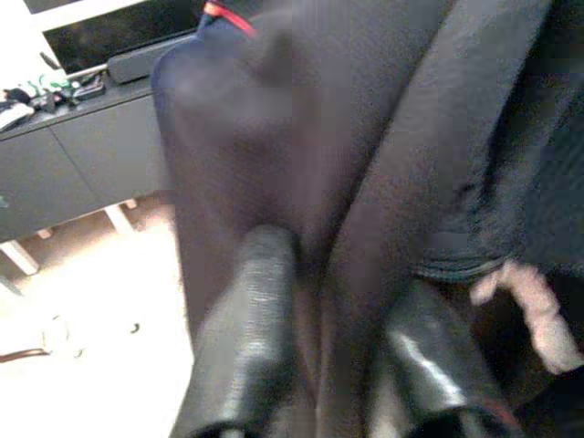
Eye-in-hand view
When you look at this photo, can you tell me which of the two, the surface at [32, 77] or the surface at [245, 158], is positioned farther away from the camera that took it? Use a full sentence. Comparing how far the surface at [32, 77] and the surface at [245, 158] are from the camera, the farther is the surface at [32, 77].
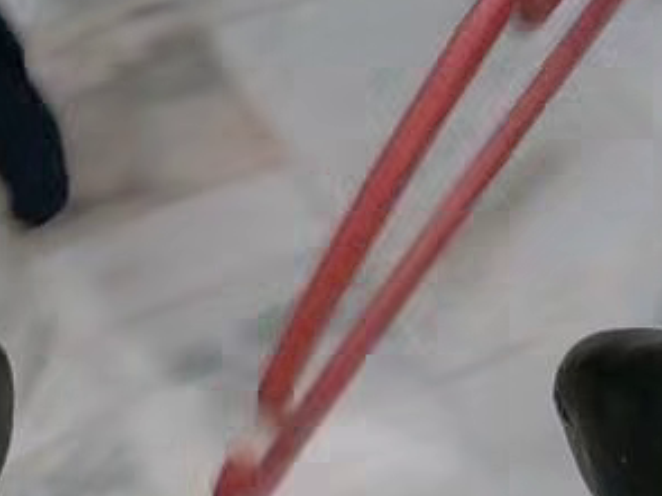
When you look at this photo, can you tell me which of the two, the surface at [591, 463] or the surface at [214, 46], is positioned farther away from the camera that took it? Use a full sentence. Comparing how far the surface at [591, 463] and the surface at [214, 46] are from the camera, the farther is the surface at [214, 46].
